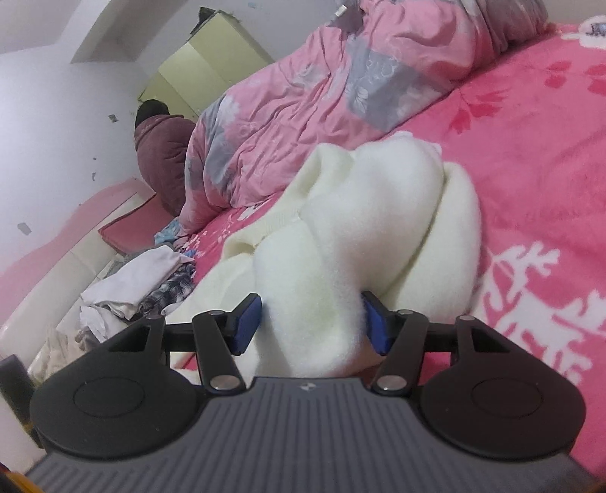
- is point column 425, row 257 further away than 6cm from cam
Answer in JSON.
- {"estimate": true}
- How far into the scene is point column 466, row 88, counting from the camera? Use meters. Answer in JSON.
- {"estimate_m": 0.395}
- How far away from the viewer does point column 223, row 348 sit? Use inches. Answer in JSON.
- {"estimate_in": 2.8}
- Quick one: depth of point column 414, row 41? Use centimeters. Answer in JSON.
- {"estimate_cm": 40.9}
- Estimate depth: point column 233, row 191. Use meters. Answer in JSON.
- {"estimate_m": 0.945}
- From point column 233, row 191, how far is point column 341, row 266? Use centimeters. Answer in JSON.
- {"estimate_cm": 87.6}
